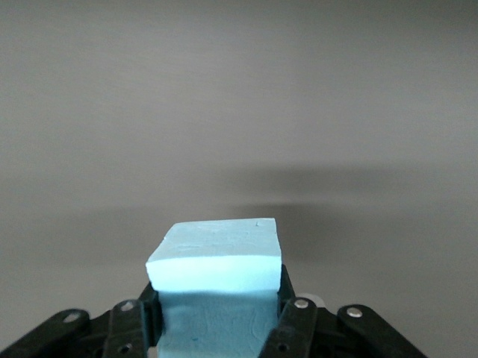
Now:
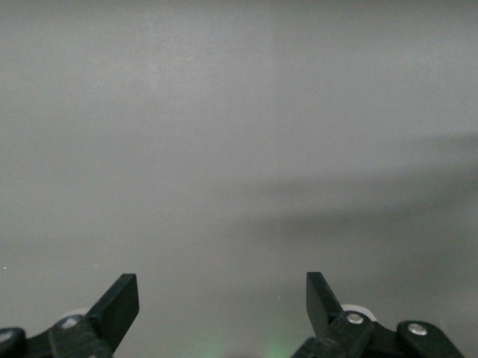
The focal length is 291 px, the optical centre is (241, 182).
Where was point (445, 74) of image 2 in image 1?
out of view
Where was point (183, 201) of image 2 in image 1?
hidden
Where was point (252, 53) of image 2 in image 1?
[258, 93]
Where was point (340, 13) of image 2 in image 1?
[403, 39]
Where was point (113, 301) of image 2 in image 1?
on the gripper
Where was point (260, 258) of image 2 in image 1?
out of view
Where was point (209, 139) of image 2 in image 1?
[183, 220]
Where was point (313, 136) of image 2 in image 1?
[345, 225]
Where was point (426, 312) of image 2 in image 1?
out of view
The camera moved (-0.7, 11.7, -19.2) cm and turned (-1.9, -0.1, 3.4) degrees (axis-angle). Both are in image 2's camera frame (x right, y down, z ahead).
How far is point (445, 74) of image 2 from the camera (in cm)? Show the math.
Same point in image 1: out of view, so can't triangulate
Estimated depth ≈ 51.3 cm
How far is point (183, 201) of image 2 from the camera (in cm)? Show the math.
Same point in image 1: hidden, so can't triangulate
Estimated depth ≈ 56.8 cm
